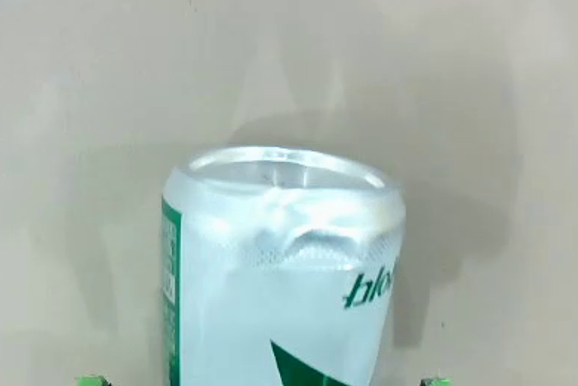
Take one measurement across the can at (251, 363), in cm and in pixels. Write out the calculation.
Physical size ≈ 4.6 cm
Edge pixels: (166, 363), (374, 363)
Size in pixels = 374 - 166 = 208 px
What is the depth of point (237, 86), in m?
0.131
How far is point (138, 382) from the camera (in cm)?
17.0
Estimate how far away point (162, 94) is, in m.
0.132
